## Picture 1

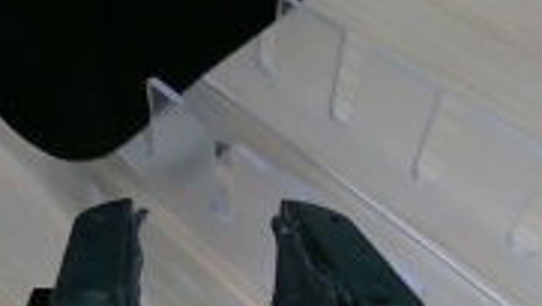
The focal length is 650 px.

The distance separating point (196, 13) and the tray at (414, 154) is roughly 93 mm.
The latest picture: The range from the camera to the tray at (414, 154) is 245 mm.
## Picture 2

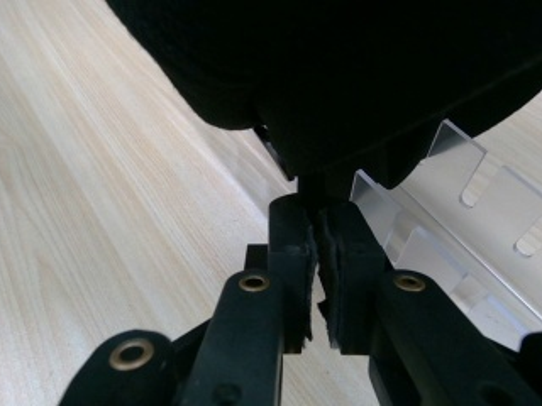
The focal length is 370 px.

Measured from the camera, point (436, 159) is 217 mm away.
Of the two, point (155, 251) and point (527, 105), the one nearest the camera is point (155, 251).
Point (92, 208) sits 239 mm from the camera.
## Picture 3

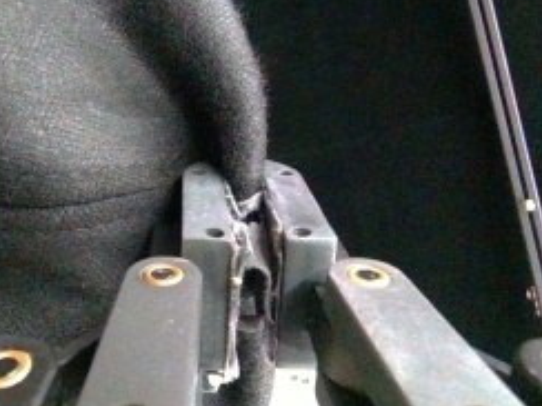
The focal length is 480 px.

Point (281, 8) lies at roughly 1050 mm from the camera.
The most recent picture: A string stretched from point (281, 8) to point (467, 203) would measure 570 mm.
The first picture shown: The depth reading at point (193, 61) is 224 mm.
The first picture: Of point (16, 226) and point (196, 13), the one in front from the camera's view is point (196, 13).
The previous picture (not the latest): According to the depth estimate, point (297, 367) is 192 mm from the camera.
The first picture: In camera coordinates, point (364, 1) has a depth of 364 mm.
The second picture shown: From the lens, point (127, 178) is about 253 mm away.
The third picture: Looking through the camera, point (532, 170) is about 991 mm away.
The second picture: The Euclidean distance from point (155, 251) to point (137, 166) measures 68 mm.
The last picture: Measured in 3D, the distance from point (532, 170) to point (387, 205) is 275 mm.
